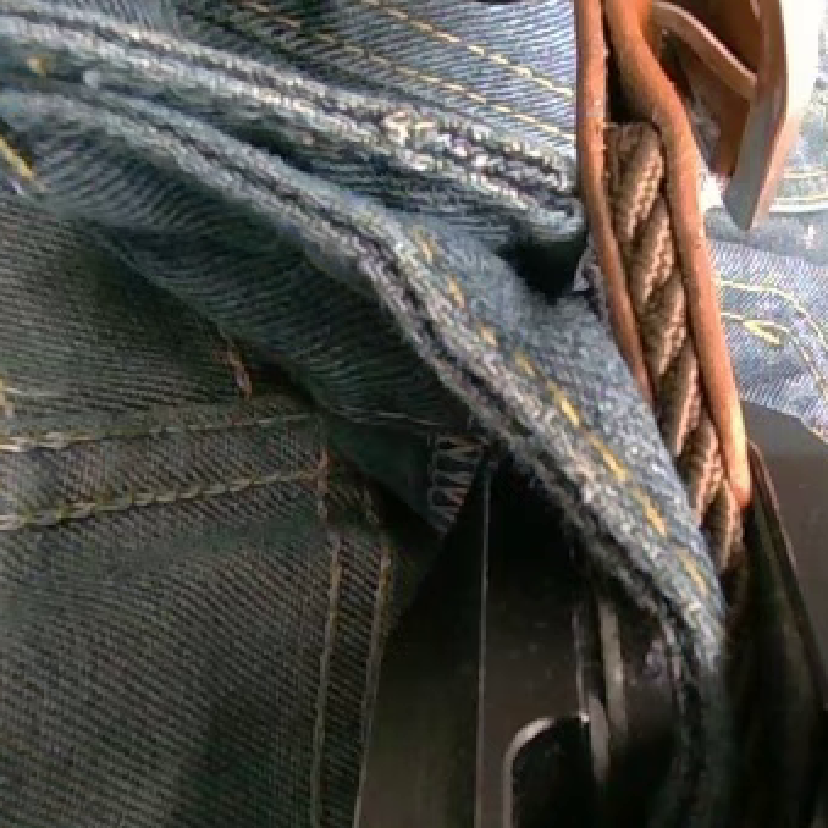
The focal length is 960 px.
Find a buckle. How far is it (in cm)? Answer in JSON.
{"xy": [741, 6], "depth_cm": 7.6}
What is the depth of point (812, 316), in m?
0.163
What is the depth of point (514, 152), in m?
0.073
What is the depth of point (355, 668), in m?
0.101
